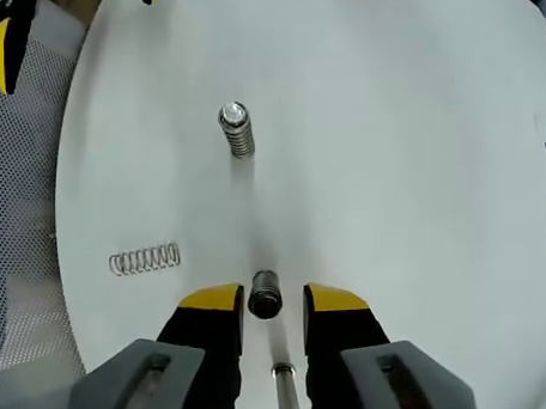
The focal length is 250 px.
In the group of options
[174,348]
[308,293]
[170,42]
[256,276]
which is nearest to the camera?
[174,348]

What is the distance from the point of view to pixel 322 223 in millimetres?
171

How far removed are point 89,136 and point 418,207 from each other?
27.7 centimetres

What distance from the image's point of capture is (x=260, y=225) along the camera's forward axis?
0.169 metres

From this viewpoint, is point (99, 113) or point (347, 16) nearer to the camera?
point (99, 113)

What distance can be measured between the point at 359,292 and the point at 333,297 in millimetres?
85

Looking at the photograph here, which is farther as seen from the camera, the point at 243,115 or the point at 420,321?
the point at 420,321

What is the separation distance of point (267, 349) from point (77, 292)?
0.159 meters

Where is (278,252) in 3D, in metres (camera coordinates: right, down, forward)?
(0.004, 0.032, 0.168)

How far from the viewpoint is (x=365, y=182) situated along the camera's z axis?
17.6cm

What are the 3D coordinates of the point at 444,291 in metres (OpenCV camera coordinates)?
(0.145, 0.078, 0.171)

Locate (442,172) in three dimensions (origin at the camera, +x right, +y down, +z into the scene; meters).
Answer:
(0.145, -0.023, 0.181)

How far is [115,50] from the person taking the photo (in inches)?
7.00

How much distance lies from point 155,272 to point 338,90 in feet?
0.641

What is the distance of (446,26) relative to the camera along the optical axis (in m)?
0.203

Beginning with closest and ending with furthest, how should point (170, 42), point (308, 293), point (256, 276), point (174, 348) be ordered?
point (174, 348), point (308, 293), point (256, 276), point (170, 42)

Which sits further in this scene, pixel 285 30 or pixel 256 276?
pixel 285 30

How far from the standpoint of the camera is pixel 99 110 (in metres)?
0.171

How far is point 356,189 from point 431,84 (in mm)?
140

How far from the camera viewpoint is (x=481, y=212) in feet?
0.590

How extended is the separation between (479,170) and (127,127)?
1.043 feet

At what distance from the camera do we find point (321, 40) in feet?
0.614

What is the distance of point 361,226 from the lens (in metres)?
0.172
